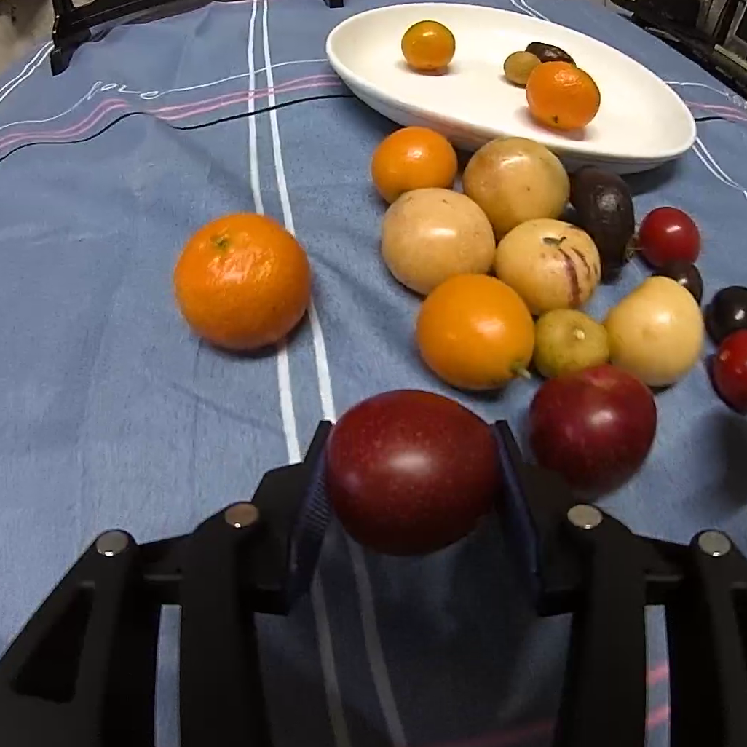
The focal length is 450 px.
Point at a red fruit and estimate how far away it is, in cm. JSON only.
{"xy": [412, 471], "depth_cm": 9.0}
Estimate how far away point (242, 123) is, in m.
0.239
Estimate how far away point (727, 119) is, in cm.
31.3
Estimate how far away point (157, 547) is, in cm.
7.0
